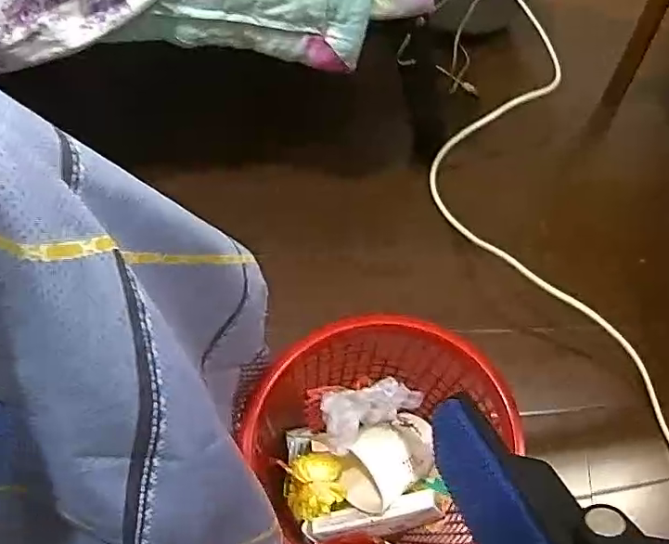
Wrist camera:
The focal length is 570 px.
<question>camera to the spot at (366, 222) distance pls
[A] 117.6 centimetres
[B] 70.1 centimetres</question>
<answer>B</answer>
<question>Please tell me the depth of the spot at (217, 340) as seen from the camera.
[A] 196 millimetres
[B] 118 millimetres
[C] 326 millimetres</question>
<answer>C</answer>
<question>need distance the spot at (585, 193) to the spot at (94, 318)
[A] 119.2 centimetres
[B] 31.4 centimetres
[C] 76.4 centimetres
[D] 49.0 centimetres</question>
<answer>C</answer>
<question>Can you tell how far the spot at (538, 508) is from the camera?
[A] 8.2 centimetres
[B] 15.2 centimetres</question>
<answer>A</answer>
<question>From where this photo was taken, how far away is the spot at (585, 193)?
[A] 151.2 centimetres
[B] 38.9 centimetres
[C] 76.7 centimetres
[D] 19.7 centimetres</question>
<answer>C</answer>
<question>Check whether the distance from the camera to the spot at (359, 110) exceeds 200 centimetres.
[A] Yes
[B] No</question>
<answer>B</answer>
